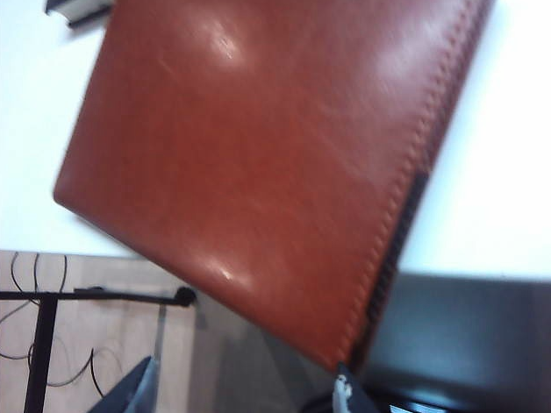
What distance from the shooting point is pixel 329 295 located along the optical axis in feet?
0.427

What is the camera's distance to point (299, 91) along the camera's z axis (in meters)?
0.152

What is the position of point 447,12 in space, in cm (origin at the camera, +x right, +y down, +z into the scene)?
(5.4, -6.0, 12.4)

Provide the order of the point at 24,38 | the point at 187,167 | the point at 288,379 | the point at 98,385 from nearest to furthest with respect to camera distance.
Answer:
the point at 187,167 → the point at 24,38 → the point at 288,379 → the point at 98,385

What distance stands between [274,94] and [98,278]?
1.609 meters

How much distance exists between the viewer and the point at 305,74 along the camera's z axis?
0.152 m

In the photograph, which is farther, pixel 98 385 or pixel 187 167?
pixel 98 385

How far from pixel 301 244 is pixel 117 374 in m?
1.491

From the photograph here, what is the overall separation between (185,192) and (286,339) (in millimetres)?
80

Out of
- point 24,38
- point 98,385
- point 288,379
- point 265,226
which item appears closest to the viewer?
point 265,226

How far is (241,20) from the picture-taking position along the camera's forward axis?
17.8 cm

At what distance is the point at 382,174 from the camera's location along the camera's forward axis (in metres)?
0.127

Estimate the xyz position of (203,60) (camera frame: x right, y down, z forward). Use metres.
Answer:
(-0.034, -0.069, 0.189)

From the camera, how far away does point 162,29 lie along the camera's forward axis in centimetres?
21.3

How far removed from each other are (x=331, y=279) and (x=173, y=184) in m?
0.092

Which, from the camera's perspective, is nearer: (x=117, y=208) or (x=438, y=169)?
(x=438, y=169)

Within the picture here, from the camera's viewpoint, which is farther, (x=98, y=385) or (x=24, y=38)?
(x=98, y=385)

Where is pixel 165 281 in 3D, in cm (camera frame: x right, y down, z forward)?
(-36.7, 25.2, 133.8)

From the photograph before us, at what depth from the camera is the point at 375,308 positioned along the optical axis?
134 mm

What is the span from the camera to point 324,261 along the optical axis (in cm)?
13.3

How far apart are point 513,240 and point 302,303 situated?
0.226 feet

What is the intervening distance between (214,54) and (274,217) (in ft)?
0.285

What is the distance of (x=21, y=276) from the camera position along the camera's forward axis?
195.2 cm
